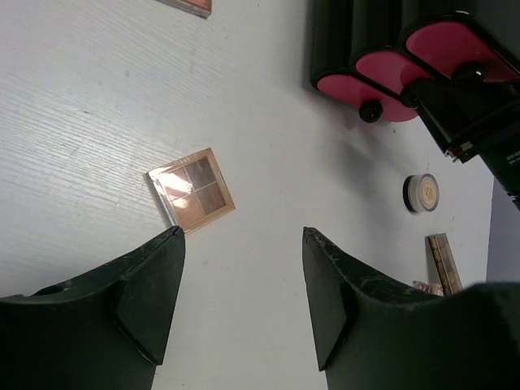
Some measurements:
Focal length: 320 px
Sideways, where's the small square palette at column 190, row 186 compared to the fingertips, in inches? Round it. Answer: left by 2 in
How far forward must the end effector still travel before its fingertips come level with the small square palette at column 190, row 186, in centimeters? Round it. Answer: 12 cm
